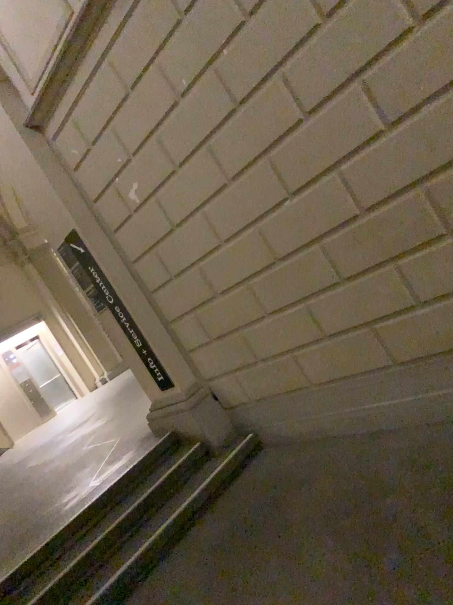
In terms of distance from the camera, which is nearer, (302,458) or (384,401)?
(384,401)

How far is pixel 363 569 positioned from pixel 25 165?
3740mm

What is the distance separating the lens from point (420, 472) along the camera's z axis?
240 cm

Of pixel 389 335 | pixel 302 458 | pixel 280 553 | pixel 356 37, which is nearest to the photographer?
pixel 356 37

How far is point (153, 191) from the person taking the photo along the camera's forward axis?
346 cm

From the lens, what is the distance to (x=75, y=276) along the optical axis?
14.0 ft

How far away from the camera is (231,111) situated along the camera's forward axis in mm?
2764

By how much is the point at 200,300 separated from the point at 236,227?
2.39ft

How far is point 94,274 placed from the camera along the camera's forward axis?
408 centimetres

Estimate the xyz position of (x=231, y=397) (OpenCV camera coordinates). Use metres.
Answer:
(0.05, 0.78, 3.89)

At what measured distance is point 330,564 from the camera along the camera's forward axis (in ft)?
7.07

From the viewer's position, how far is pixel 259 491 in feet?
10.5

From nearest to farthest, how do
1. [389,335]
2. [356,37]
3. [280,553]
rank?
[356,37] → [280,553] → [389,335]

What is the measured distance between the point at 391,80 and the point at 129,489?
3222 millimetres

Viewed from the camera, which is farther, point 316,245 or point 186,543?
point 186,543

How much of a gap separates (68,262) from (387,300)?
8.99 feet

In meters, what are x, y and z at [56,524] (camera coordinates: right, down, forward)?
(-1.35, 1.83, 4.03)

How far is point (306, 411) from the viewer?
3434 mm

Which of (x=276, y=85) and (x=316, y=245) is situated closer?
(x=276, y=85)

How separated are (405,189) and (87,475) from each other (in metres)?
3.71

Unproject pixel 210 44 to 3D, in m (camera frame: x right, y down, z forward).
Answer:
(-0.08, -1.34, 2.68)

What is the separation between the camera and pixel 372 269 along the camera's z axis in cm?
265

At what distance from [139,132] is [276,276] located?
51.5 inches
